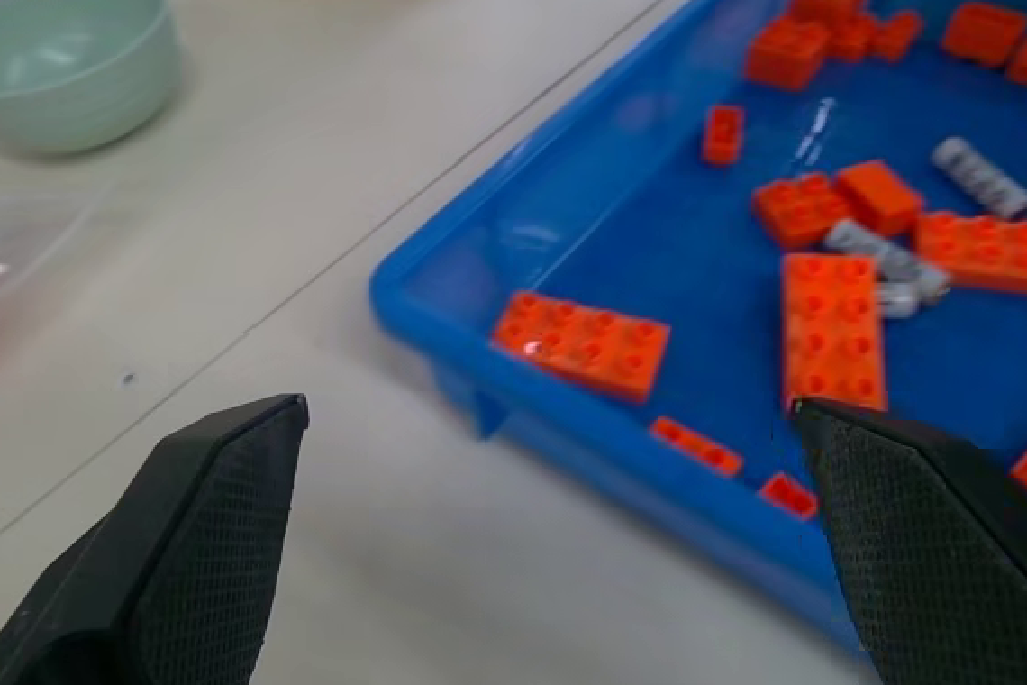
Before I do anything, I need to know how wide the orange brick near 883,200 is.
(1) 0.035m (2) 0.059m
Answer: 1
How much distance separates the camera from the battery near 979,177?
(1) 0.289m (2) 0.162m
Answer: 1
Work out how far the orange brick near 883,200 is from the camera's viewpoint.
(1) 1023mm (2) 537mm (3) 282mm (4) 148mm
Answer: 3
